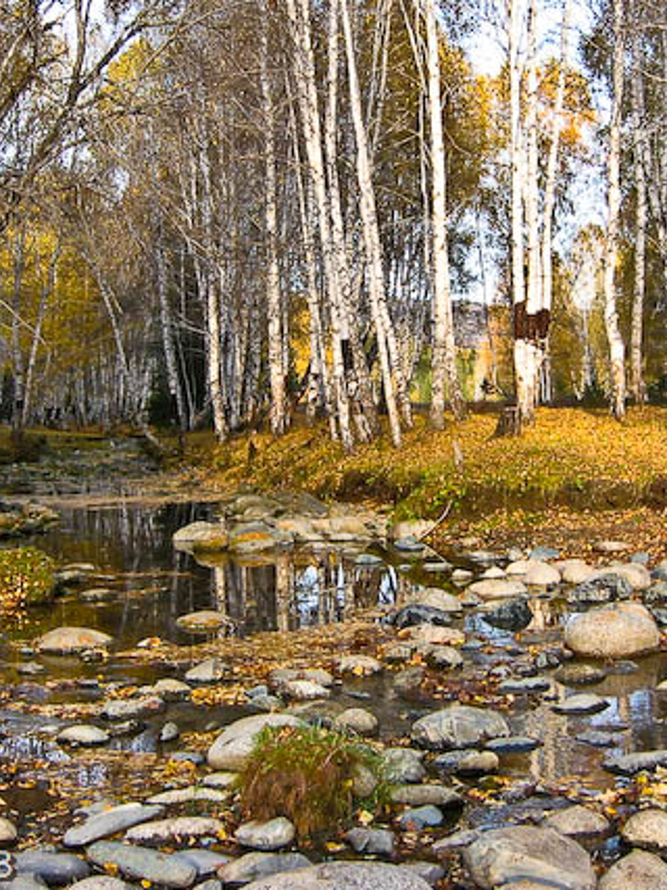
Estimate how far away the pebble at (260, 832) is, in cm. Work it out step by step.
Endpoints: (234, 839), (295, 829)
Real size ≈ 30.7 cm
Size in the image = sqrt((295 - 234)^2 + (839 - 829)^2) = 62 px
Focal length ≈ 920 px
Depth = focal length * real size / size in the image = 920 * 30.7 / 62 = 455.5 cm
